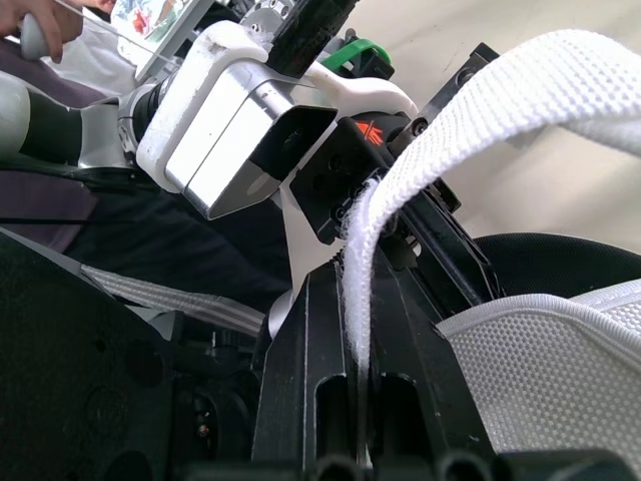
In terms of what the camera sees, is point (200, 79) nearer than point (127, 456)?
Yes

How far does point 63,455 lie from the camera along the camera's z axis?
181mm

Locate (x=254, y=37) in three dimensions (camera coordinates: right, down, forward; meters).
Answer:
(-0.016, -0.050, 0.092)

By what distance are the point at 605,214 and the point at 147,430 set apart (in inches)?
10.21

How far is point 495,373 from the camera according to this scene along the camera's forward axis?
0.318 ft

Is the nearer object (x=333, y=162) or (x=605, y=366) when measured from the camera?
(x=605, y=366)

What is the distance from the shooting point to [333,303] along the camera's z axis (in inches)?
2.84

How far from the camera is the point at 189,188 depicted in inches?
3.94

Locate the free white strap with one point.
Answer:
[481,120]

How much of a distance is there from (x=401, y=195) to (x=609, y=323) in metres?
0.061

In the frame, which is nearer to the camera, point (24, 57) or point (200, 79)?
point (200, 79)

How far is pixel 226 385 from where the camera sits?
31.4 centimetres

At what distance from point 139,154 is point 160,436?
19.8 cm

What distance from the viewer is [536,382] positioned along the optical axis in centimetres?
9.3

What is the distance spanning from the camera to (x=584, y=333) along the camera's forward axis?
88 mm

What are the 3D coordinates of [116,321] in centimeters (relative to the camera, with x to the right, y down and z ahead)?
(-12.9, 4.7, 24.2)

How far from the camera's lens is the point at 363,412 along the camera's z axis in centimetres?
6.2

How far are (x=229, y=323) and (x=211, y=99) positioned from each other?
28.17 inches
